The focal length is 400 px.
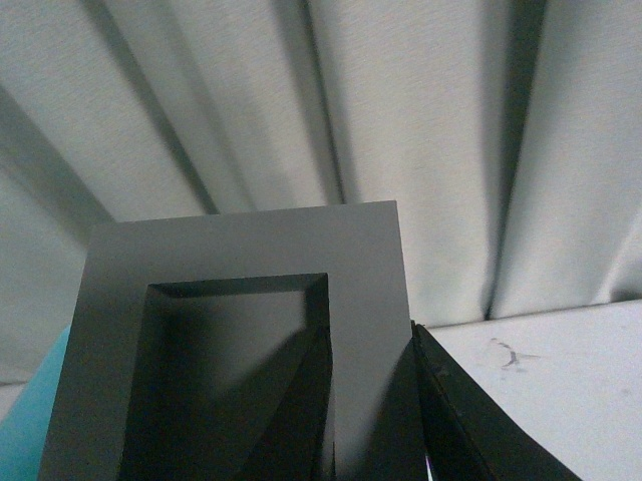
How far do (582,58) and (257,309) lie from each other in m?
0.189

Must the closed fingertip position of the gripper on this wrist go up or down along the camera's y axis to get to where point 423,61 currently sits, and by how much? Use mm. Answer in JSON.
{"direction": "up", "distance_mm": 114}

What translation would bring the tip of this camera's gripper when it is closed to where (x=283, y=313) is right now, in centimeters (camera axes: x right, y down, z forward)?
(-1.8, -0.4, 0.8)

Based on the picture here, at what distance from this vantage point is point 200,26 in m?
0.181

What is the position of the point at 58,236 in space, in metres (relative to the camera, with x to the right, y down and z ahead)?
(-0.203, -0.006, 0.305)

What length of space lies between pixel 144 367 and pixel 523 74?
0.742 ft

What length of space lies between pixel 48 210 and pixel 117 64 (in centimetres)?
14.3

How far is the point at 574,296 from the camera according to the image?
34.3cm

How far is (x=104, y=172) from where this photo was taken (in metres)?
0.241

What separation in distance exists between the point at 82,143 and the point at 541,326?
396 mm

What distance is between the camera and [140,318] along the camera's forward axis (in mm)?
99

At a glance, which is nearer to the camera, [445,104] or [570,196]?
[445,104]

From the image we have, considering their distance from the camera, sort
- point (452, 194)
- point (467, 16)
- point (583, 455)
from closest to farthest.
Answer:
point (467, 16) → point (452, 194) → point (583, 455)

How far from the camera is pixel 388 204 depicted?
0.346ft

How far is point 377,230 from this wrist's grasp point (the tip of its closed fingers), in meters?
0.027

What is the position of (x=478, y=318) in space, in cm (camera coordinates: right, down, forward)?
(15.2, 7.1, 38.5)

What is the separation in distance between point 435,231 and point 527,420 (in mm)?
175

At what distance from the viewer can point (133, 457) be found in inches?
3.59

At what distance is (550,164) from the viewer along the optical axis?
0.231 metres

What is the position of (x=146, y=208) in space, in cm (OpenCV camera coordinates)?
(-11.8, -2.5, 26.8)

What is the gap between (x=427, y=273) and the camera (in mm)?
322

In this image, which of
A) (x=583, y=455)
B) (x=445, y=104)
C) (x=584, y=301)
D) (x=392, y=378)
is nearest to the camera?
(x=392, y=378)

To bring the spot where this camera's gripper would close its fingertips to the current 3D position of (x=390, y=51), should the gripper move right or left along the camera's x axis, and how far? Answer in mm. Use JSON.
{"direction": "right", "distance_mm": 25}

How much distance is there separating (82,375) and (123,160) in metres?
0.180

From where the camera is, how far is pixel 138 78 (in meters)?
0.222

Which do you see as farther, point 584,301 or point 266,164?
point 584,301

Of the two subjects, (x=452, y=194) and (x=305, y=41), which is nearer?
(x=305, y=41)
